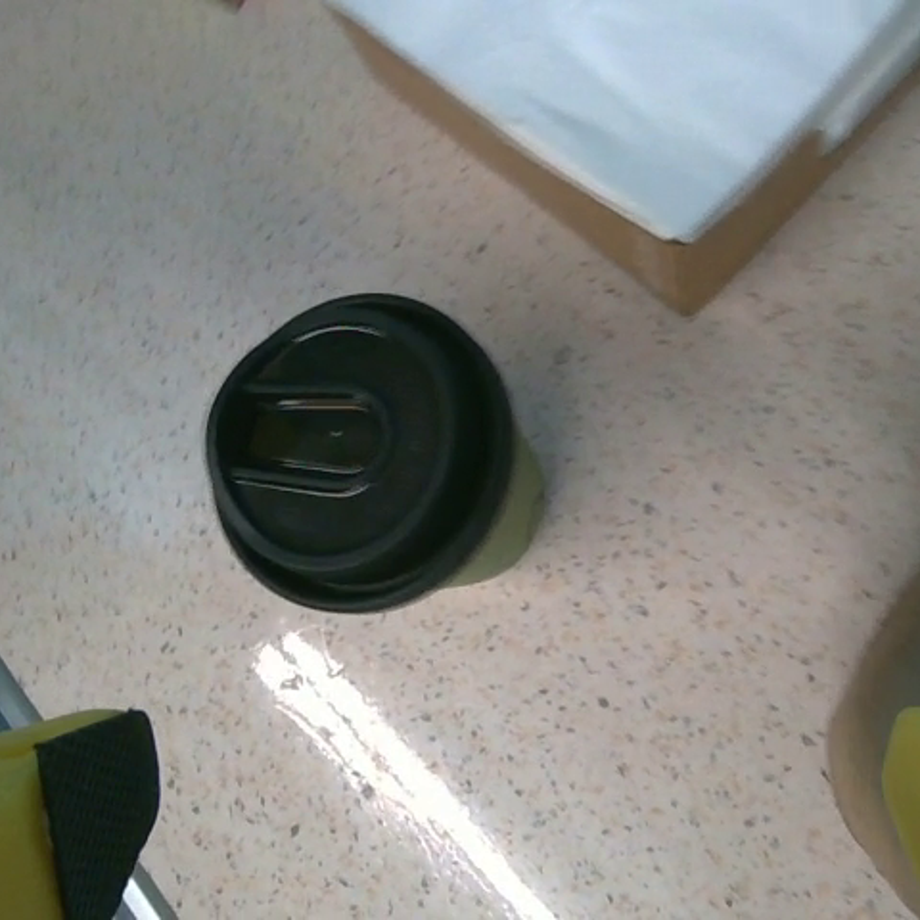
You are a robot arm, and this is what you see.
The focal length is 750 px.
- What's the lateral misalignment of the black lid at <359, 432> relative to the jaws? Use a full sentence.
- The TCP must translate sideways to align with the black lid at <359, 432>, by 3.8 centimeters left.
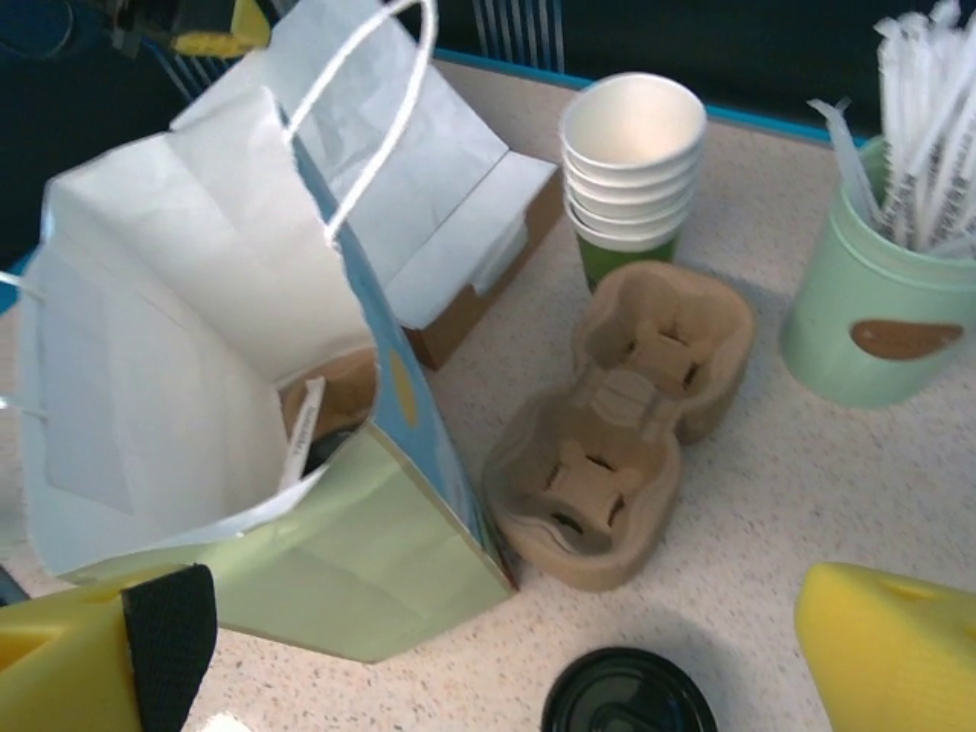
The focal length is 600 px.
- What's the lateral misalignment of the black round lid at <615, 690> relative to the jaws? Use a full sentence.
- The TCP must translate sideways to align with the black round lid at <615, 690>, by 6.6 centimeters right.
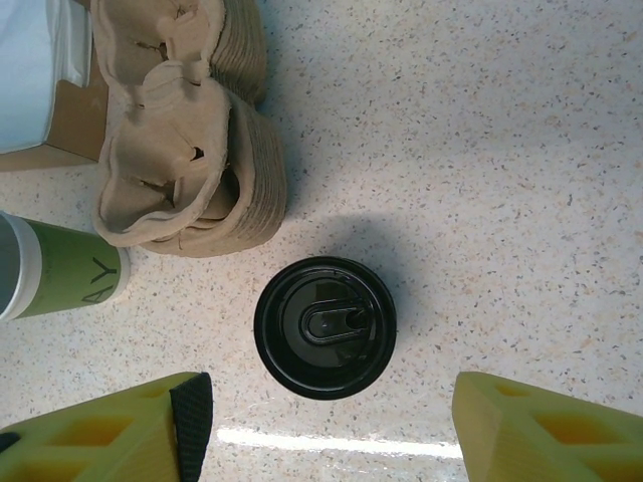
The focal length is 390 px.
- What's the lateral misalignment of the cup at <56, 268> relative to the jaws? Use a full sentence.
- The TCP must translate sideways to align with the cup at <56, 268>, by 20.4 centimeters left.
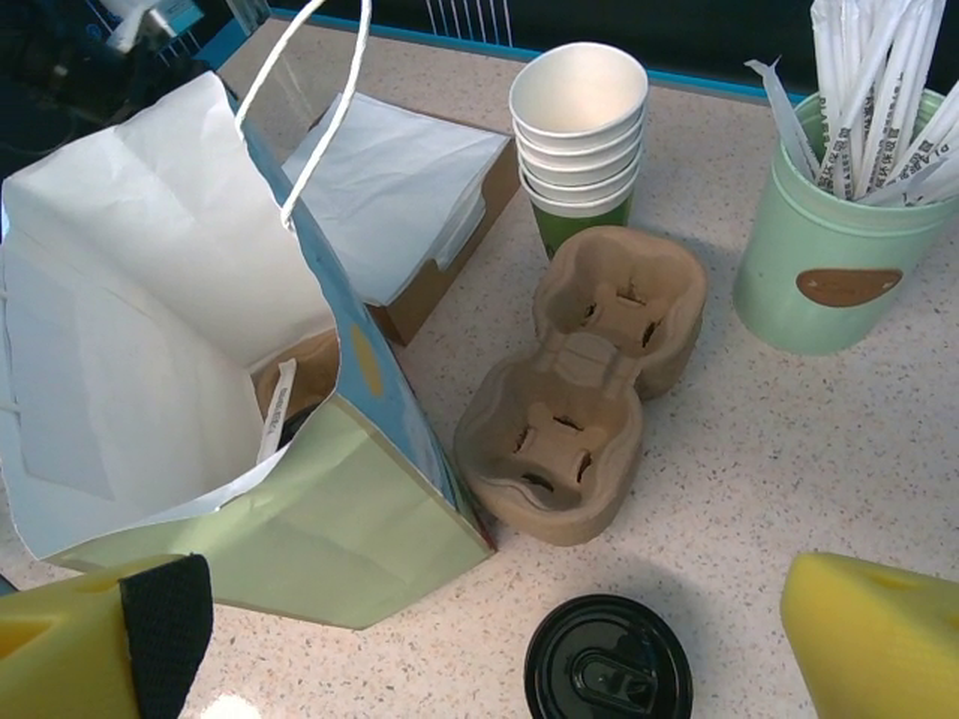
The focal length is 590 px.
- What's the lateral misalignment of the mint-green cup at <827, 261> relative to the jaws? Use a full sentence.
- The TCP must translate sideways to align with the mint-green cup at <827, 261>, by 20.9 centimeters right.
